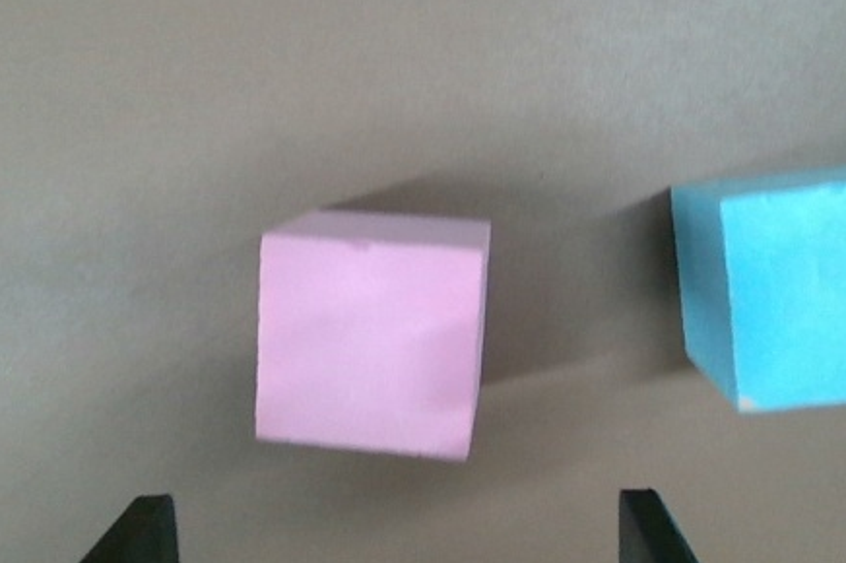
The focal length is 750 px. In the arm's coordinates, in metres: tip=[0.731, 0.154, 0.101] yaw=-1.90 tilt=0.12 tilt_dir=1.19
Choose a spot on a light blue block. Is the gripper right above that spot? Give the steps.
Light blue block: at (823, 278)
Spot straight below the gripper: (429, 424)
Error right in the picture ~ 0.106 m
Error up in the picture ~ 0.040 m
Picture right, in the arm's axes = (cos(yaw), sin(yaw)) = (cos(-1.90), sin(-1.90)) = (-0.323, -0.946)
Picture up, in the arm's axes = (-sin(yaw), cos(yaw)) = (0.946, -0.323)
Move = error right * picture right + error up * picture up = 0.106 * (-0.323, -0.946) + 0.040 * (0.946, -0.323) = (0.004, -0.113) m
Goal = tip + move = (0.731, 0.154) + (0.004, -0.113) = (0.735, 0.041) m
Distance to move = sqrt(0.004**2 + (-0.113)**2) = 0.113 m
Lined up (within 0.02 m)? 0.113 >= 0.02, so no
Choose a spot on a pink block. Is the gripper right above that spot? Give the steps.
Pink block: at (371, 331)
Spot straight below the gripper: (429, 424)
Error right in the picture ~ -0.015 m
Error up in the picture ~ 0.026 m
Picture right, in the arm's axes = (cos(yaw), sin(yaw)) = (cos(-1.90), sin(-1.90)) = (-0.323, -0.946)
Picture up, in the arm's axes = (-sin(yaw), cos(yaw)) = (0.946, -0.323)
Move = error right * picture right + error up * picture up = -0.015 * (-0.323, -0.946) + 0.026 * (0.946, -0.323) = (0.029, 0.006) m
Goal = tip + move = (0.731, 0.154) + (0.029, 0.006) = (0.760, 0.160) m
Distance to move = sqrt(0.029**2 + 0.006**2) = 0.030 m
Lined up (within 0.02 m)? 0.030 >= 0.02, so no
